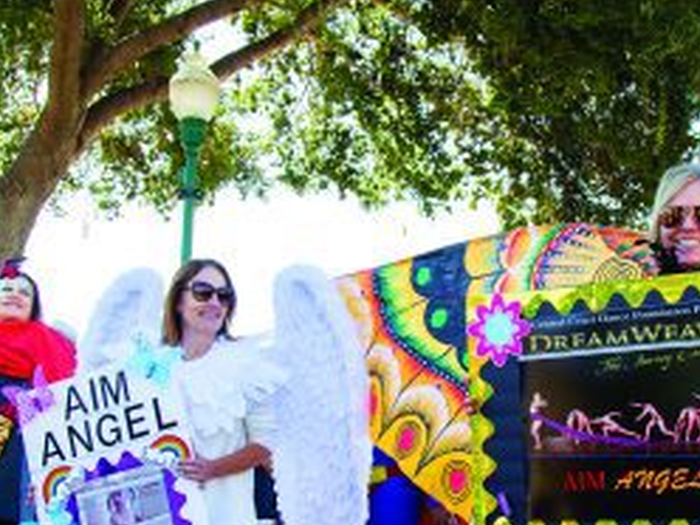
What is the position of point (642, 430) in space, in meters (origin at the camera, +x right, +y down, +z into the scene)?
(0.75, 0.43, 3.13)

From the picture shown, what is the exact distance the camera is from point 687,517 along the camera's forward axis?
119 inches

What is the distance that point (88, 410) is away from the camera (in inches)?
171

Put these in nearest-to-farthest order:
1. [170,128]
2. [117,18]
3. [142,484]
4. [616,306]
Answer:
1. [616,306]
2. [142,484]
3. [117,18]
4. [170,128]

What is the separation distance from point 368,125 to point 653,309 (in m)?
13.9

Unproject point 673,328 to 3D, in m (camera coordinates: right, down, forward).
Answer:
(0.83, 0.17, 3.13)

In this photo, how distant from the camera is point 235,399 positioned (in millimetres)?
4322

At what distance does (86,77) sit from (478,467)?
1099cm

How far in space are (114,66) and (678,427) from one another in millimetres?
11500

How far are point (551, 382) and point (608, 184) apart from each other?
39.0 ft

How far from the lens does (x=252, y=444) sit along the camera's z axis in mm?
4325

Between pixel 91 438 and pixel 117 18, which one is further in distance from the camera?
pixel 117 18

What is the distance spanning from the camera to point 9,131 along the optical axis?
59.9ft

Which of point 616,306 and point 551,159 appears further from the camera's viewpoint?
point 551,159

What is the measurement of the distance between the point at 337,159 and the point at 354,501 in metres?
13.6

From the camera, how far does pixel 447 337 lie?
4290 mm

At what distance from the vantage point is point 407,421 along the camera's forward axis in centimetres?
430

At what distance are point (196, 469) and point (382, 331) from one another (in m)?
0.82

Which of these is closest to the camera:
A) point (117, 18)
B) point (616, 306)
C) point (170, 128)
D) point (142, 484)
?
point (616, 306)

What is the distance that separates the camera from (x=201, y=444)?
14.2ft

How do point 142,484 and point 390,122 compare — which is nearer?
point 142,484

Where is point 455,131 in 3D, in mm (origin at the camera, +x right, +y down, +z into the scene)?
(1417, -1734, 16602)

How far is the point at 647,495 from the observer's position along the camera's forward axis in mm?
3085
